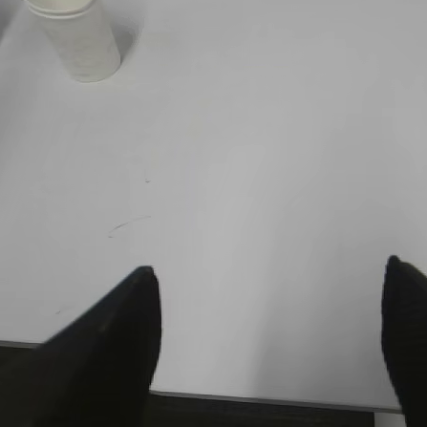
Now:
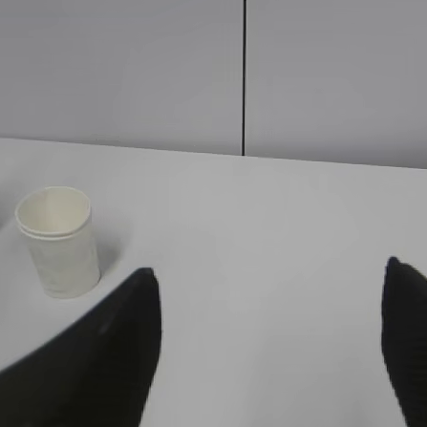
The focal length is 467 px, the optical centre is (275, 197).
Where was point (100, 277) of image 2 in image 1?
[121, 62]
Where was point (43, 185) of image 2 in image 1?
out of view
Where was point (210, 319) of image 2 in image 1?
[234, 97]
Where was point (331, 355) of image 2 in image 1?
[353, 125]
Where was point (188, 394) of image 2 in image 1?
[220, 162]
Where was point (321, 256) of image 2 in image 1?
[345, 29]
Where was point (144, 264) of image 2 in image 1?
[162, 45]
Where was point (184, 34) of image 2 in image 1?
out of view
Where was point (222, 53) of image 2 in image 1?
out of view
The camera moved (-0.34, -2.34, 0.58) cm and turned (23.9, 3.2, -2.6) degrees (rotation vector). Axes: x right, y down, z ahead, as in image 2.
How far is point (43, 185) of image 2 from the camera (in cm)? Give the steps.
Match in image 1: out of view, so can't triangulate
Depth by eye: about 61.7 cm
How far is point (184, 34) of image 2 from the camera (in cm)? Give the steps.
Match in image 1: out of view, so can't triangulate
Depth by eye: about 65.2 cm
